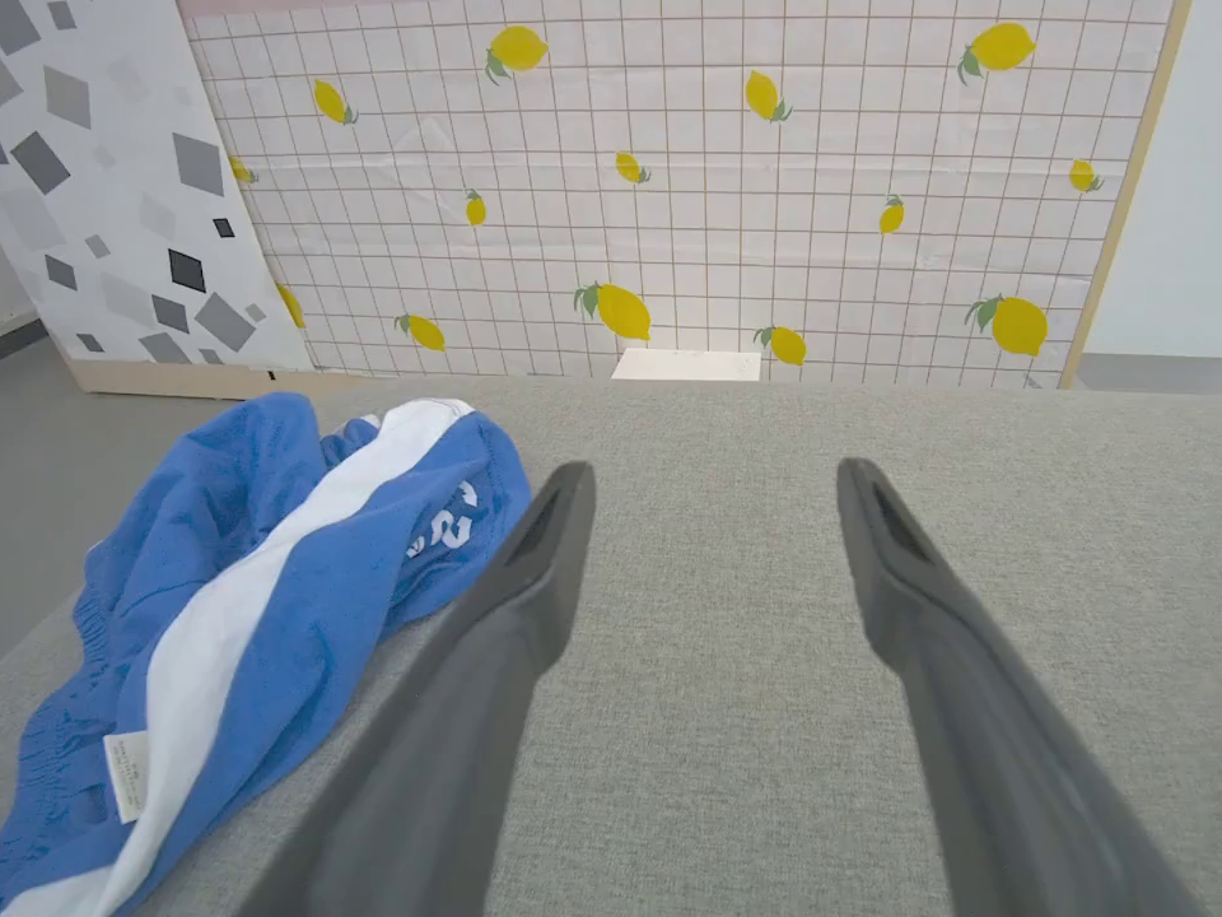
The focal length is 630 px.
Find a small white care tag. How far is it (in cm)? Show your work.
Pixel: (127, 773)
Edge pixels: (126, 734), (126, 823)
Size in pixels = 823 − 734 = 89 px
Physical size ≈ 2.7 cm
Depth = focal length × physical size ÷ size in pixels = 630 × 2.7 ÷ 89 = 19.1 cm
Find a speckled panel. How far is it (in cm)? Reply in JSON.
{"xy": [71, 180], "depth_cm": 94.2}
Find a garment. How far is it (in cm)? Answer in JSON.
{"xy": [250, 625], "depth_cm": 21.6}
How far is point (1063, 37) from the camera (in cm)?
70.4
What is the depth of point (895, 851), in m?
0.195
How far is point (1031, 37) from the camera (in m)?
0.708
